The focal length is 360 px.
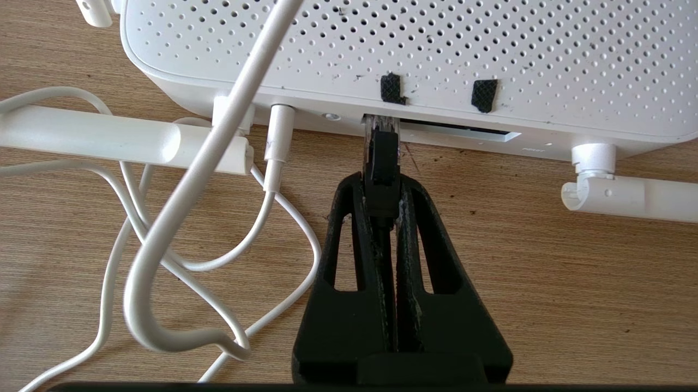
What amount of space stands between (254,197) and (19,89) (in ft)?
0.345

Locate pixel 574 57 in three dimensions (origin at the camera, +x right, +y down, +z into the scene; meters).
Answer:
(0.075, -0.048, 0.117)

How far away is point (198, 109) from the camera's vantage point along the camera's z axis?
0.139 meters

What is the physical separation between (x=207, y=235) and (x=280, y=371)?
0.061 meters

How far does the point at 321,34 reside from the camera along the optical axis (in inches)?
4.56

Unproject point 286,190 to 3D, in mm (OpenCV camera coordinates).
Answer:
(-25, -4, 145)

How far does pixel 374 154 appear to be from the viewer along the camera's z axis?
0.118 m

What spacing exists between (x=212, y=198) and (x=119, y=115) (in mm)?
53

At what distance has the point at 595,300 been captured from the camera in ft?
0.479

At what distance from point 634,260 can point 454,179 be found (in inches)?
3.32

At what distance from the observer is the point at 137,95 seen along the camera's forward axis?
0.147 metres

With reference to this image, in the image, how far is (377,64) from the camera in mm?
116

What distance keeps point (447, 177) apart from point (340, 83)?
62 mm

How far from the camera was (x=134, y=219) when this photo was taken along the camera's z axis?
0.420 feet

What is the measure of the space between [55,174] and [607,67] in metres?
0.207

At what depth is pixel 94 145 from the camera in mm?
118

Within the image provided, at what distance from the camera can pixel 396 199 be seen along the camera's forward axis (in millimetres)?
113

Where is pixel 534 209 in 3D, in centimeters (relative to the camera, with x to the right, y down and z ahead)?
(7.8, 0.3, 14.8)
